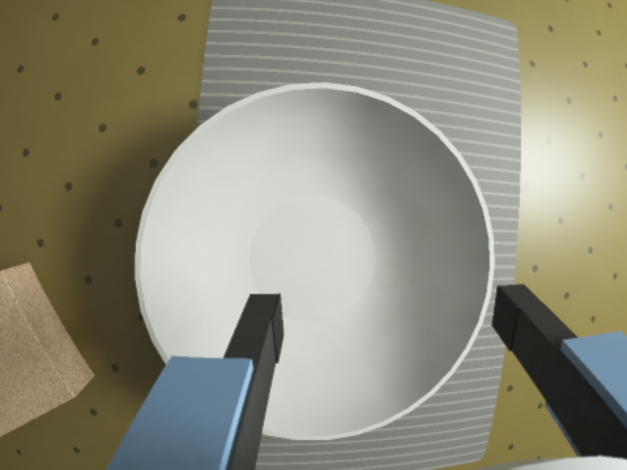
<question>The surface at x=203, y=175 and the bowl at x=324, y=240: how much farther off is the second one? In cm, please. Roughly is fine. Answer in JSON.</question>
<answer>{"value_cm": 4}</answer>
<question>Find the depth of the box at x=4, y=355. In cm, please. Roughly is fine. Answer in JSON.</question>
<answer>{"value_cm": 21}</answer>
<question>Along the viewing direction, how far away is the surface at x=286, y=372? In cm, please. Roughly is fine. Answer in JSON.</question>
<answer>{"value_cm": 24}</answer>
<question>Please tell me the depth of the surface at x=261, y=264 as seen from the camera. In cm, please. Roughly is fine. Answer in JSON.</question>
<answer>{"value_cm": 25}</answer>
